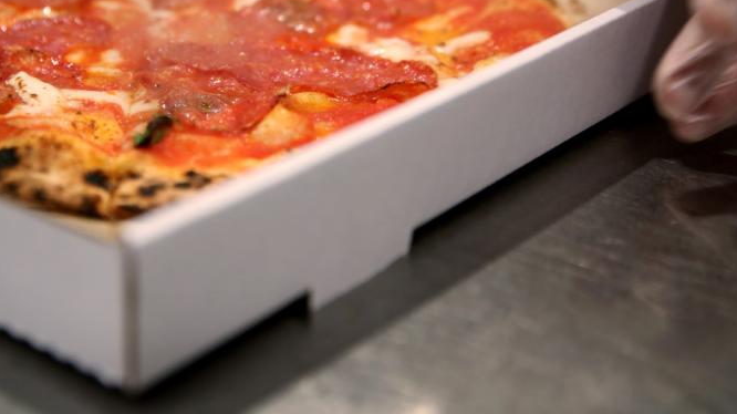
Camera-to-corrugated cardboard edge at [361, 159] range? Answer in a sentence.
The distance from the camera to the corrugated cardboard edge at [361, 159] is 588 mm.
